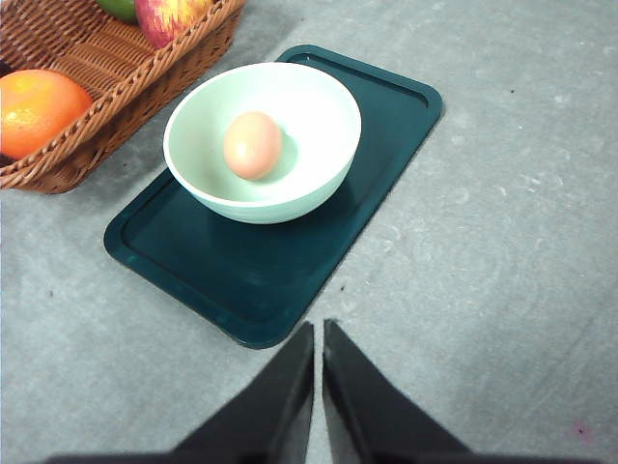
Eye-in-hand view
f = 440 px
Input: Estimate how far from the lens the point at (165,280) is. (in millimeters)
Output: roughly 303 millimeters
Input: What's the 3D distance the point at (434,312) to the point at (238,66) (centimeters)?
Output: roughly 30 centimeters
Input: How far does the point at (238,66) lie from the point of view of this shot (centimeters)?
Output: roughly 43 centimeters
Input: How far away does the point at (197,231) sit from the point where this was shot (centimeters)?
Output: roughly 33 centimeters
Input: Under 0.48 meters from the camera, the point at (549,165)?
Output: yep
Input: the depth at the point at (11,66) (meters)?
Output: roughly 0.43 meters
